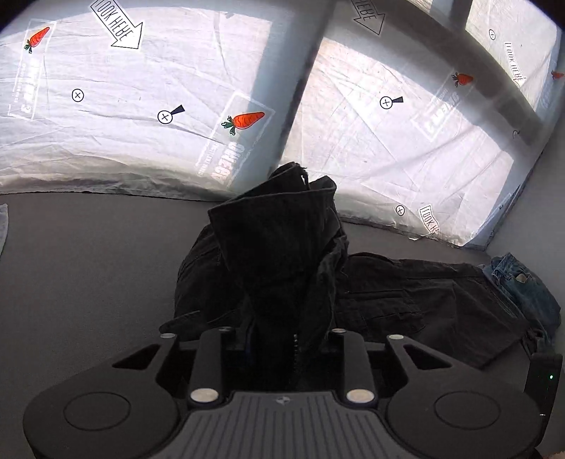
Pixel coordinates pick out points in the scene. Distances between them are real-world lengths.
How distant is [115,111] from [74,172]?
15.8 centimetres

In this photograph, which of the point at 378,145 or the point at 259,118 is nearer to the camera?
the point at 259,118

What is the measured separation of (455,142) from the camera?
1.637ft

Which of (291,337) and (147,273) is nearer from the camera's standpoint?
(291,337)

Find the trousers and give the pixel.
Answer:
(275, 254)

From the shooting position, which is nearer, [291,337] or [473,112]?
[291,337]

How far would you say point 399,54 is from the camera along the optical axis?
34.4 centimetres

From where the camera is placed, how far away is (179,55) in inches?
12.05

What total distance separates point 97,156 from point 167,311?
0.362 m

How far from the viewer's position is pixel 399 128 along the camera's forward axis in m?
0.460

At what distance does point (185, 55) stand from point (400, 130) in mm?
433

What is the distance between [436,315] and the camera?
1.306ft

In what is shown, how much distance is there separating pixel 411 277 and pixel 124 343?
467 mm

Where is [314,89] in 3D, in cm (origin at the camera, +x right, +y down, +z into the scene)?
(5.4, -29.5, 38.8)

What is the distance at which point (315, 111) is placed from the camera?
418 millimetres

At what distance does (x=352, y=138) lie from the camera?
18.37 inches

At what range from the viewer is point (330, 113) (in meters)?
0.425

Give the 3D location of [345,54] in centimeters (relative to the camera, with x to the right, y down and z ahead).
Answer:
(10.6, -35.2, 34.4)
